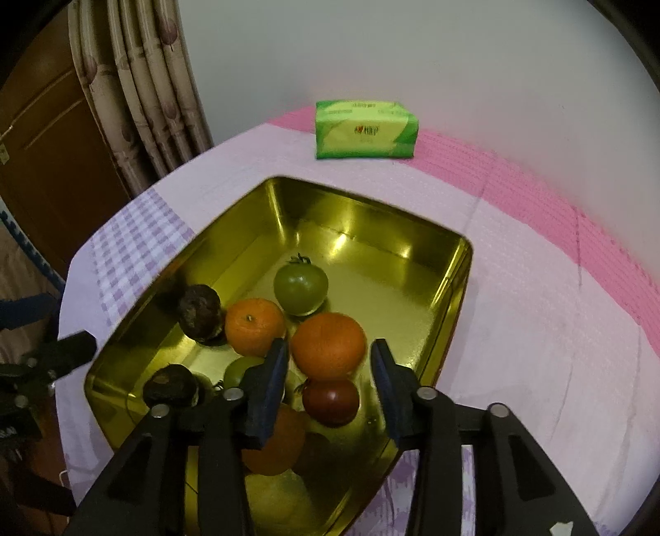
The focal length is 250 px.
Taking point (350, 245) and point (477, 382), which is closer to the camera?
point (477, 382)

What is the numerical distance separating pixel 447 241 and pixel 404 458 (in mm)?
143

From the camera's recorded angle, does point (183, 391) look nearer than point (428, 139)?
Yes

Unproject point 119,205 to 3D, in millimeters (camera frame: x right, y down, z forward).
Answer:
(-875, -315, 764)

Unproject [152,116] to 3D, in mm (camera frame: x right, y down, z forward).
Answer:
(-676, -626, 644)

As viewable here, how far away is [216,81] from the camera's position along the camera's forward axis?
614 millimetres

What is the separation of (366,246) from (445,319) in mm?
92

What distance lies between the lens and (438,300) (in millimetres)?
178

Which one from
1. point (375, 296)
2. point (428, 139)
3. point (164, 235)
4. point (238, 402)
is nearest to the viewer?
point (238, 402)

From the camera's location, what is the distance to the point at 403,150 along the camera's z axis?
0.295m

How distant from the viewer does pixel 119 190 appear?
728 millimetres

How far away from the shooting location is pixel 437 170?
0.950 ft

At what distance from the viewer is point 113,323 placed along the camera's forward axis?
181mm

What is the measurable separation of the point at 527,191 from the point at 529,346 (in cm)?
24.5

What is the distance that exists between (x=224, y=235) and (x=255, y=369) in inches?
5.12

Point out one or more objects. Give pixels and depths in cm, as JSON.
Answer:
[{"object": "red tomato", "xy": [330, 402], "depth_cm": 12.1}, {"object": "rectangular metal tin", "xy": [450, 264], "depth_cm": 17.2}]

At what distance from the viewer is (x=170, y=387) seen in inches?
4.85

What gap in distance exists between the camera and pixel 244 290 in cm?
19.4
